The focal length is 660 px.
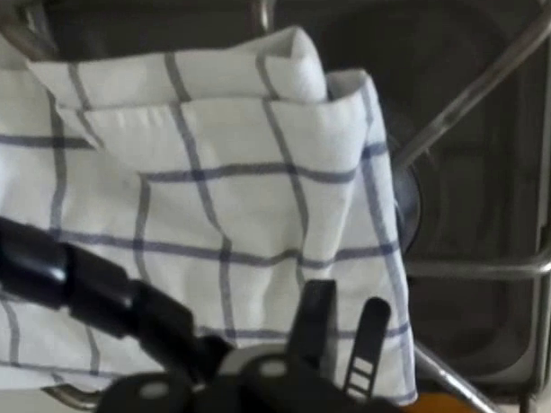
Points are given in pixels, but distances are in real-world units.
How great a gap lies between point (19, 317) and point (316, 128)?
190 mm

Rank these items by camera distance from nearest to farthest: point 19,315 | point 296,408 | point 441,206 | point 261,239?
point 296,408 → point 261,239 → point 441,206 → point 19,315

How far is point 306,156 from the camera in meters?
0.228

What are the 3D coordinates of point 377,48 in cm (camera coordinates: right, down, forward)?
(4.1, -6.3, 26.4)

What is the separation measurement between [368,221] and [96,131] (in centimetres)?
10.6

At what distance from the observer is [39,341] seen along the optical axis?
1.089 ft

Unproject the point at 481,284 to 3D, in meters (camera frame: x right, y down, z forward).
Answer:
(0.096, 0.036, 0.298)

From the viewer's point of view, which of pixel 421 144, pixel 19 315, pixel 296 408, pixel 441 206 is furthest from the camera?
pixel 19 315

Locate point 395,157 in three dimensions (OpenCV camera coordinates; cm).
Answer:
(4.4, -1.8, 23.7)

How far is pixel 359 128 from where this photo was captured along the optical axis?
217 millimetres

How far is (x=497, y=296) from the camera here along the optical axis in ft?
0.979

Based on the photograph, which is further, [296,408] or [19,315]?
[19,315]

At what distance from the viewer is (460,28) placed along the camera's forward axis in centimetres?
24.9

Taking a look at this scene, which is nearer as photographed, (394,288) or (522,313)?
(394,288)

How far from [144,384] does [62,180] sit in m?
0.198

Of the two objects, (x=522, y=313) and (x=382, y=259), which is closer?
(x=382, y=259)

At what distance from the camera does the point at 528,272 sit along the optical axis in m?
0.242

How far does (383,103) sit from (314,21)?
4.3 centimetres

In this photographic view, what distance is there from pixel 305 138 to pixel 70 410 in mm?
280

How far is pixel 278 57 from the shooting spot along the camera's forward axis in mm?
210

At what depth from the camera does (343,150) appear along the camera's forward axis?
21.9cm

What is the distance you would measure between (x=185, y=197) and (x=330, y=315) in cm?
13.5

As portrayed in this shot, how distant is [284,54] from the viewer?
223mm
